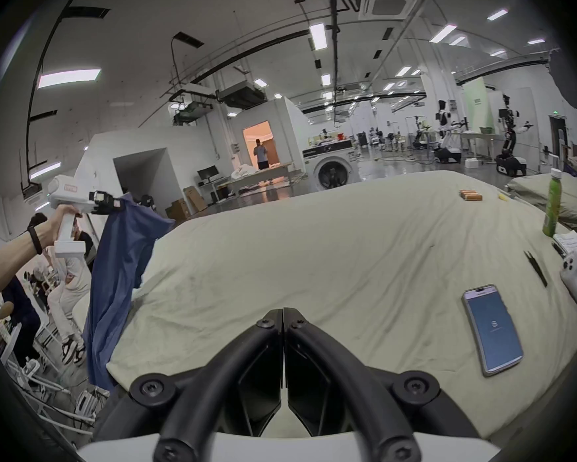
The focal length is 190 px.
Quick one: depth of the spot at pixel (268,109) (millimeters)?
6103 mm from the camera.
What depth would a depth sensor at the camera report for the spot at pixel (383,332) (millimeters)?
229 mm, roughly.
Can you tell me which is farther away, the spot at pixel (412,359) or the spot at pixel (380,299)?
The spot at pixel (380,299) is further away.
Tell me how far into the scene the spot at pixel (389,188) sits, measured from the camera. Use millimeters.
Roughly 806 mm.
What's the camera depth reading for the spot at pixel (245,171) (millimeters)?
The camera is 2426 mm from the spot at pixel (245,171).
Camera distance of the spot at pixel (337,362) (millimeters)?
Around 80 mm.
